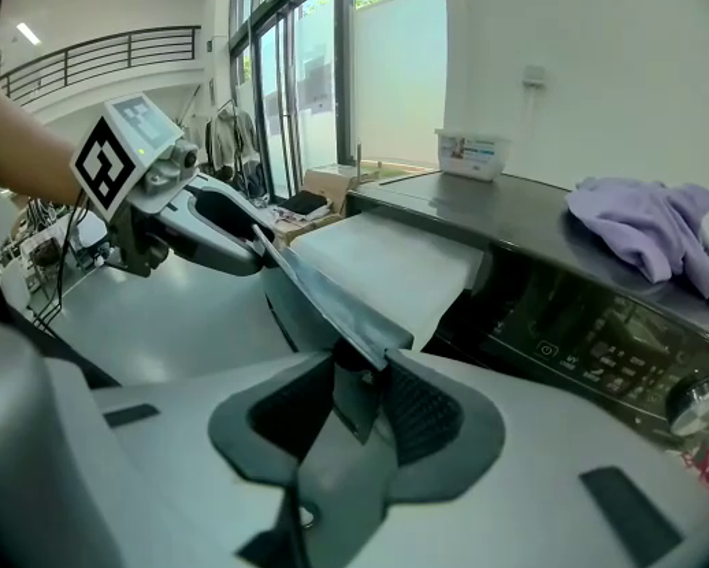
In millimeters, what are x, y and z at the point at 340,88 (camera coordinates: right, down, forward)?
(-125, -1491, 1159)

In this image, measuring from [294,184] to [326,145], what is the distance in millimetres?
733

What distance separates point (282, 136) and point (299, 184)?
1.954 feet

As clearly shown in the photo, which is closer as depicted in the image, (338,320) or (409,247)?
(338,320)

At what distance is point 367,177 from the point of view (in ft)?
3.645

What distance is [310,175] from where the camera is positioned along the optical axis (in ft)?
4.286

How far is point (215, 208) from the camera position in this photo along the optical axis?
0.197m

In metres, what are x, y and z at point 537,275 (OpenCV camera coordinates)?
(0.144, -0.002, 0.130)

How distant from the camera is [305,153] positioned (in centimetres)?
190.0

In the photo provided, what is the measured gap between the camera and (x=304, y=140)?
1.800 meters

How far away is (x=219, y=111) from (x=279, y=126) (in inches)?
41.30

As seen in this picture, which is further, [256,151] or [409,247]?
[256,151]

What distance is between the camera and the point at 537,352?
0.149 meters

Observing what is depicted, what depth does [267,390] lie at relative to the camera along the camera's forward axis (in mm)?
72

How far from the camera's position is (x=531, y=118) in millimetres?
473

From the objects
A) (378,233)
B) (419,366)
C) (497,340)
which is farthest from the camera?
(378,233)

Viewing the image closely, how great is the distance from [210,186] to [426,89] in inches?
53.46

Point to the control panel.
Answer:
(608, 348)
